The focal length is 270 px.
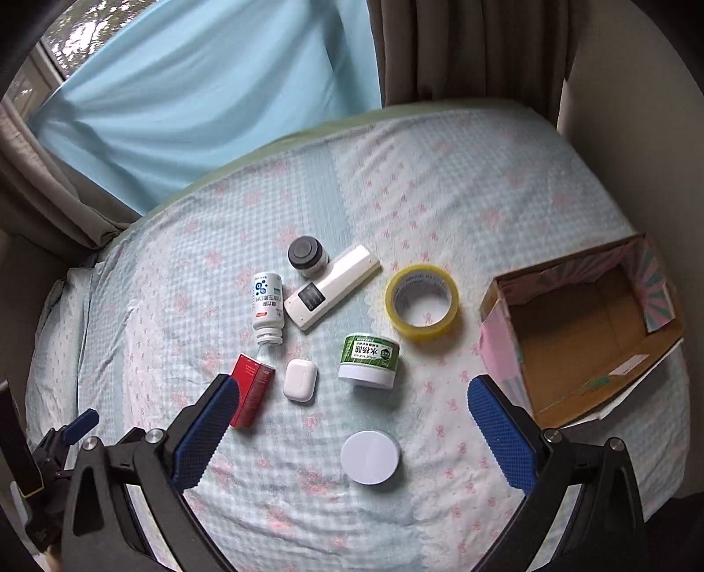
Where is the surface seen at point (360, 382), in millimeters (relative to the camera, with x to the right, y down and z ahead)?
(9, 97, 315)

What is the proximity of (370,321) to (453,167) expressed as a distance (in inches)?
13.22

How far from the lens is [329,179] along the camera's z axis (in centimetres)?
50.0

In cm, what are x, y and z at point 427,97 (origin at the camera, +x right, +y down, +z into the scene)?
(21.1, -57.8, 58.3)

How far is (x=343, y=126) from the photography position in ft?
1.819

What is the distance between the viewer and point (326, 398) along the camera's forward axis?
1.154 ft

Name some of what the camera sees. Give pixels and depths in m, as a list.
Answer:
- earbud case [301, 379]: 0.354 m
- red box [251, 391]: 0.344 m
- white lid [371, 457]: 0.276 m
- green tub [369, 360]: 0.296 m
- white bottle [267, 308]: 0.377 m
- tape roll [422, 301]: 0.373 m

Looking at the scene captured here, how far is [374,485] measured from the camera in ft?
0.955

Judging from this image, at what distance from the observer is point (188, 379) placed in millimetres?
409

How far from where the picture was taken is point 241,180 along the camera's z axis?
0.564 meters

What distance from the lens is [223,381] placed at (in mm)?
102

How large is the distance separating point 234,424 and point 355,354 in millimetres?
206

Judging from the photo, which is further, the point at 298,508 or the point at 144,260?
the point at 144,260

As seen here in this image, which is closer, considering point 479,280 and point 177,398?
point 479,280

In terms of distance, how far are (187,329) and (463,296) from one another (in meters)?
0.484

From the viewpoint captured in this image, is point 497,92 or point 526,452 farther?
point 497,92

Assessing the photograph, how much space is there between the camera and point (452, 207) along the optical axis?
41.2 cm

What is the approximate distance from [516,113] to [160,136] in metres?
1.111
